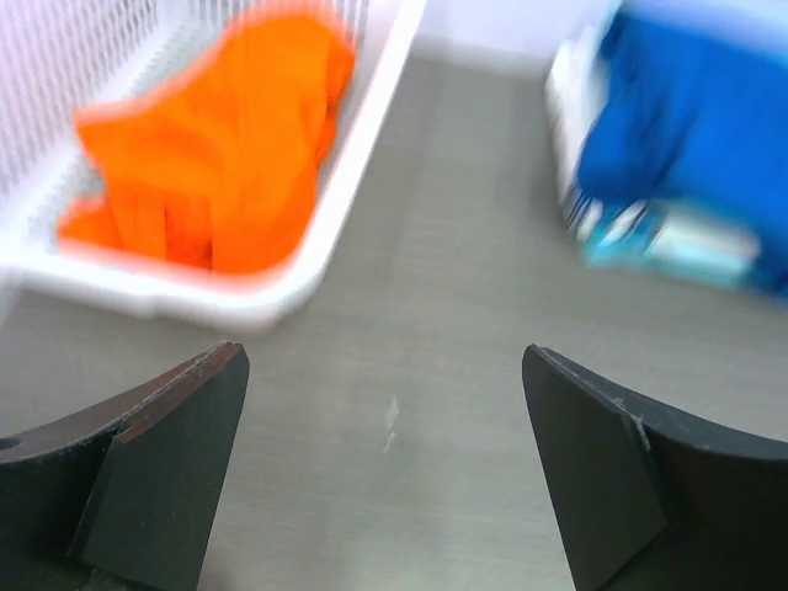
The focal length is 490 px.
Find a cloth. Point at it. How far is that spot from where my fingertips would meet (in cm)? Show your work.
Where the fingertips would meet: at (384, 357), depth: about 14.9 cm
Cloth: at (209, 159), depth: about 29.3 cm
Ahead = object depth - fingertip depth = 29.3 - 14.9 = 14.4 cm
Right of the fingertips: about -10.9 cm
Down from the fingertips: about -10.3 cm
Straight-line distance = sqrt(ahead^2 + right^2 + down^2) = sqrt(14.4^2 + (-10.9)^2 + (-10.3)^2) = 20.8 cm
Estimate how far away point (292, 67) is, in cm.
32.4
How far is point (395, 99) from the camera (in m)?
0.422
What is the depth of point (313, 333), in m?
0.303
